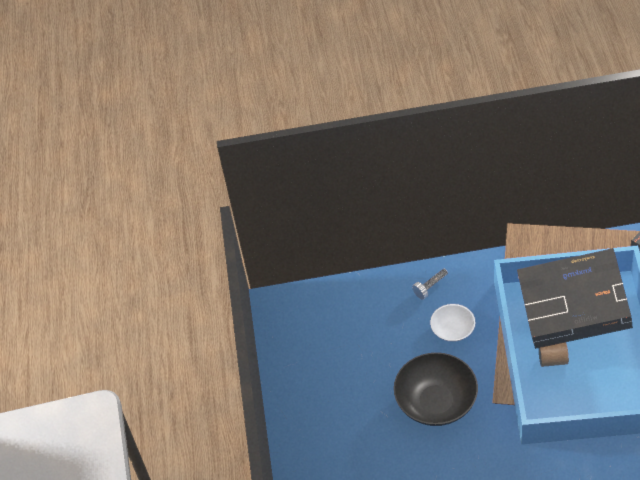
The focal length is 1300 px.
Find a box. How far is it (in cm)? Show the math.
Location: (574, 298)
Endpoints: (526, 309), (623, 288)
Span in the image = sqrt((623 - 526)**2 + (309 - 288)**2) = 99 px
Real span ~ 19.3 cm
Distance = focal length * real span / span in the image = 1300 * 19.3 / 99 = 253.4 cm
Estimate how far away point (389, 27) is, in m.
4.271
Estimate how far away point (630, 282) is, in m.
2.747
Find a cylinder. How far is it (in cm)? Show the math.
Location: (554, 355)
Endpoints: (539, 356), (567, 353)
Span in the image = sqrt((567 - 539)**2 + (356 - 353)**2) = 28 px
Real span ~ 5.8 cm
Distance = focal length * real span / span in the image = 1300 * 5.8 / 28 = 269.3 cm
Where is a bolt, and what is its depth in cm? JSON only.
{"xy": [428, 284], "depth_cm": 277.1}
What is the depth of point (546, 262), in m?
2.729
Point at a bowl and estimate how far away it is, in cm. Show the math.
Location: (452, 322)
Endpoints: (431, 322), (474, 322)
Span in the image = 474 - 431 = 43 px
Real span ~ 8.9 cm
Distance = focal length * real span / span in the image = 1300 * 8.9 / 43 = 269.1 cm
